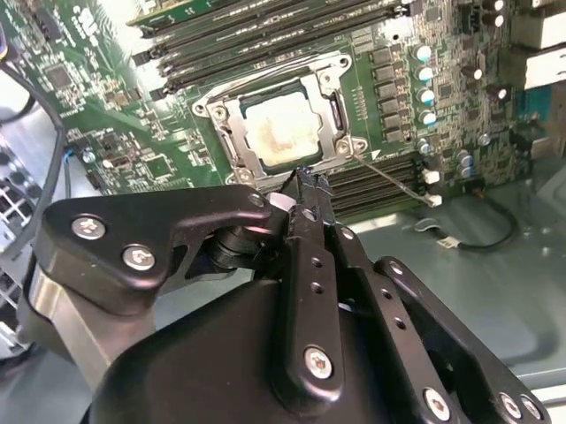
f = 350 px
Operator: Tell me the distance between the camera and the spot at pixel (392,307).
Options: 2.9 centimeters | 15.0 centimeters | 8.7 centimeters | 5.0 centimeters
Robot: 8.7 centimeters
Operator: Who's farther from the camera here, the spot at pixel (344,34) or the spot at pixel (401,152)?
Options: the spot at pixel (344,34) | the spot at pixel (401,152)
Robot: the spot at pixel (401,152)
Operator: Estimate, in the real 3D scene, the distance from the spot at pixel (392,307) to the spot at pixel (175,61).
Options: 36.3 centimeters | 18.6 centimeters
Robot: 18.6 centimeters
Operator: checking depth order, the spot at pixel (424,157) or the spot at pixel (300,49) nearer the camera?
Options: the spot at pixel (300,49) | the spot at pixel (424,157)
Robot: the spot at pixel (300,49)
Operator: What distance is the spot at pixel (306,263) from the camera at?
Options: 18.1 centimeters | 25.7 centimeters | 9.0 centimeters | 12.7 centimeters
Robot: 9.0 centimeters
Operator: distance from camera to the spot at pixel (175,61)?
Options: 32.2 centimeters | 20.5 centimeters
Robot: 20.5 centimeters
Operator: dist the spot at pixel (401,152) to the spot at pixel (306,263)?
Options: 30.3 centimeters | 17.9 centimeters | 10.6 centimeters | 6.2 centimeters
Robot: 17.9 centimeters
Operator: The spot at pixel (344,34) from the spot at pixel (300,49), distance?
Options: 5.0 centimeters | 2.6 centimeters
Robot: 2.6 centimeters
